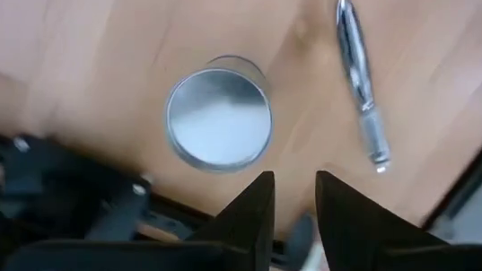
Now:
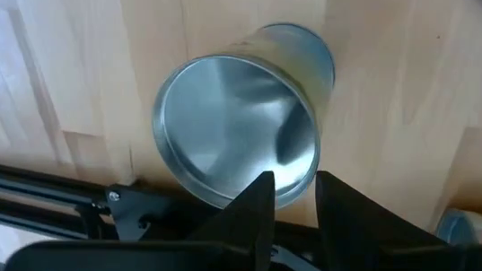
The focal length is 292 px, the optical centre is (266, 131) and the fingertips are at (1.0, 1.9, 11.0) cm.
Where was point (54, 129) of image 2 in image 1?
out of view
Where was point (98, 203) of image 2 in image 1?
out of view
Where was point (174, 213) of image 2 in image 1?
[76, 174]
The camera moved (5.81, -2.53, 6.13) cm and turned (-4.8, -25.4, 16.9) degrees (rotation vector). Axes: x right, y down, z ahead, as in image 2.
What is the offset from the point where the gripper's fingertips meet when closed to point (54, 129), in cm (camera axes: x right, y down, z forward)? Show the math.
In image 1: out of view, so can't triangulate
Depth ~ 26.7 cm
Right of the camera ~ -19.7 cm
Down from the camera ~ -0.1 cm
From the fingertips = (right, down, depth) - fingertips = (-19.7, -0.1, 26.7) - (1.0, 1.9, 11.0) = (-20.7, -2.0, 15.7) cm
Between the fingers? no
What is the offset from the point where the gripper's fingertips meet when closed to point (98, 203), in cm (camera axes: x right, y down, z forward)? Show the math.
In image 1: out of view, so can't triangulate
Depth ~ 27.5 cm
Right of the camera ~ -16.0 cm
Down from the camera ~ 6.9 cm
From the fingertips = (right, down, depth) - fingertips = (-16.0, 6.9, 27.5) - (1.0, 1.9, 11.0) = (-17.0, 5.0, 16.5) cm
Between the fingers? no
